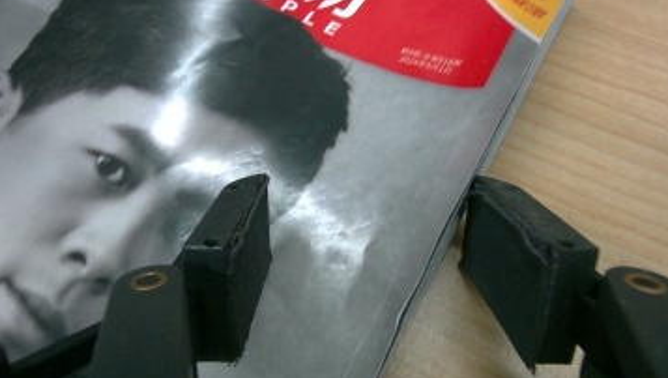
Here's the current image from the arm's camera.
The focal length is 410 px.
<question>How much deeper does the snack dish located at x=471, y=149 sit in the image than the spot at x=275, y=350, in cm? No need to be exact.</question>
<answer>not found</answer>
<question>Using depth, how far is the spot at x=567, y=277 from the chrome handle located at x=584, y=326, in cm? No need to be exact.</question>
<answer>not in view</answer>
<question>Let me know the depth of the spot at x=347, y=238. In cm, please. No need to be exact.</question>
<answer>10</answer>
